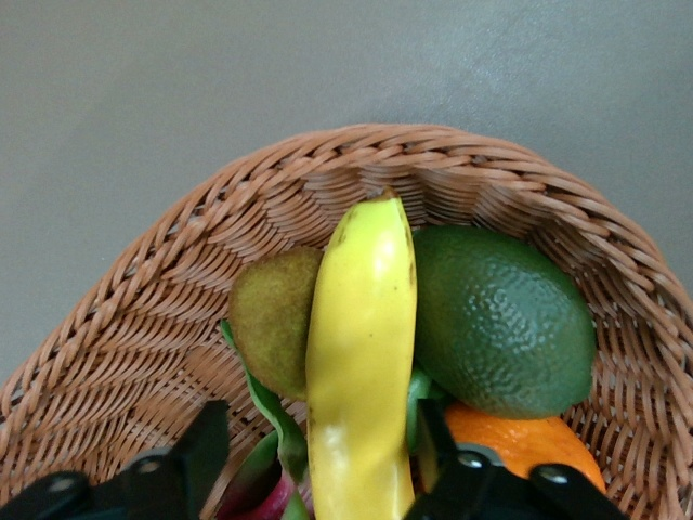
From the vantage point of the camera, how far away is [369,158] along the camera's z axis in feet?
0.478

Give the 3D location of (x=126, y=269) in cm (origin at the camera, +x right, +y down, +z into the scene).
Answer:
(-8.6, 0.3, 16.1)

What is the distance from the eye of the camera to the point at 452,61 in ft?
0.668

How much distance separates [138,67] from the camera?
215 mm

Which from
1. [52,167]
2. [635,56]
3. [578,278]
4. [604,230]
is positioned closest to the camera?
[604,230]

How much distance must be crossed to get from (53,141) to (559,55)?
26.4 centimetres

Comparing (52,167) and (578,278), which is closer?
(578,278)

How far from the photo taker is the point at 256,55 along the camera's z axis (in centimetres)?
21.0

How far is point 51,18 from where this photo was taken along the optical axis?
0.707 ft

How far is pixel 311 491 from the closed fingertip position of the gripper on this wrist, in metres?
0.030

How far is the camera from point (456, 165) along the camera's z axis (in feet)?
0.471

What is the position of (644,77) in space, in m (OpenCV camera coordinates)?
(0.141, -0.088, 0.198)

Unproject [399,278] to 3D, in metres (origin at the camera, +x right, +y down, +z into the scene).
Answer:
(0.016, 0.006, 0.137)

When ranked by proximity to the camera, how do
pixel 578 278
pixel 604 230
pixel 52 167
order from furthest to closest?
1. pixel 52 167
2. pixel 578 278
3. pixel 604 230

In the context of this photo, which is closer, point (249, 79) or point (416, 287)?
point (416, 287)

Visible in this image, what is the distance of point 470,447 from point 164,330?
0.141 metres

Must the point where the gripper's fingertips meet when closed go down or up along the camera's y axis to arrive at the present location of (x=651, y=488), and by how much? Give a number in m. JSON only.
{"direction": "down", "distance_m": 0.027}

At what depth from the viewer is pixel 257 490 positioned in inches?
7.60

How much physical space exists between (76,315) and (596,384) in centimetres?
21.6

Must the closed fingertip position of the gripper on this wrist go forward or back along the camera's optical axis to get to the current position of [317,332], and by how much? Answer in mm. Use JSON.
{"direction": "back", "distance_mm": 22}

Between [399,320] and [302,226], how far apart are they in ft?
0.223

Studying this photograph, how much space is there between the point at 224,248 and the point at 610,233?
0.144 meters

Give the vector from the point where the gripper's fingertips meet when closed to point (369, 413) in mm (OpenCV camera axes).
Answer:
(18, -10, -26)

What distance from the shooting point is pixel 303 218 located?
176 mm

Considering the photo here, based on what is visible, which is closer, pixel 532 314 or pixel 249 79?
pixel 532 314

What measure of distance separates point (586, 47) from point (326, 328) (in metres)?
0.184

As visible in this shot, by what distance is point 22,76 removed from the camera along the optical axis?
0.220 meters
